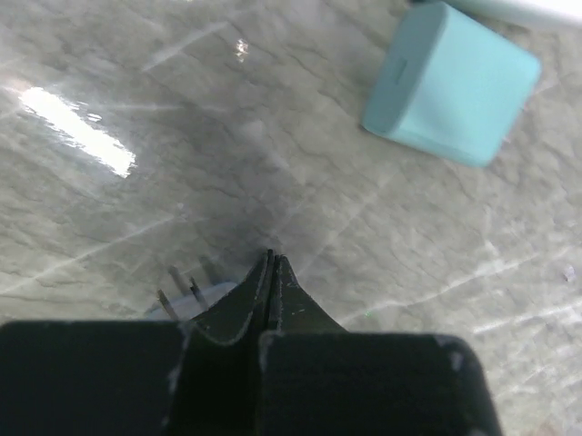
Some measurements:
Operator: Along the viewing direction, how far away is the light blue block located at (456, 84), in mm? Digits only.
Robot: 109
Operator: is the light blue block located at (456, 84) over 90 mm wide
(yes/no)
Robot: No
